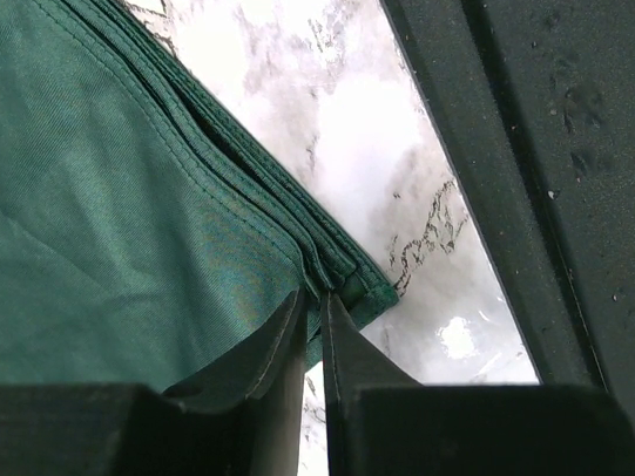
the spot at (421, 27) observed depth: 12.4 centimeters
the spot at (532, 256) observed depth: 13.4 centimeters
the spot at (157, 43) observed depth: 14.4 centimeters
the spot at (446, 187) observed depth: 13.4 centimeters
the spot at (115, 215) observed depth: 16.5 centimeters
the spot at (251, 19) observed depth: 13.5 centimeters
